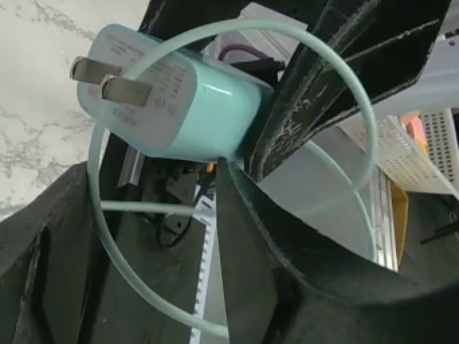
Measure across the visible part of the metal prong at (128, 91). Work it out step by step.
Real size ≈ 1.2 cm
Edge pixels: (100, 86), (148, 96)
Size in the image = sqrt((148 - 100)^2 + (96 - 86)^2) = 49 px
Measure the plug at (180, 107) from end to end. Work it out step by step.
Real size ≈ 5.0 cm
Edge pixels: (73, 66), (246, 132)
Size in the image = sqrt((246 - 73)^2 + (132 - 66)^2) = 185 px
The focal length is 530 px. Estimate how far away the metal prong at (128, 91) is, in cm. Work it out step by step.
Distance from the camera = focal length * real size / size in the image = 530 * 1.2 / 49 = 13.0 cm
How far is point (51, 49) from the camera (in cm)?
51.0
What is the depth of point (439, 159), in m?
1.011
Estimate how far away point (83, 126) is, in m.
0.506
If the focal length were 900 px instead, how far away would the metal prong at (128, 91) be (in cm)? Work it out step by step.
Distance from the camera = focal length * real size / size in the image = 900 * 1.2 / 49 = 22.0 cm
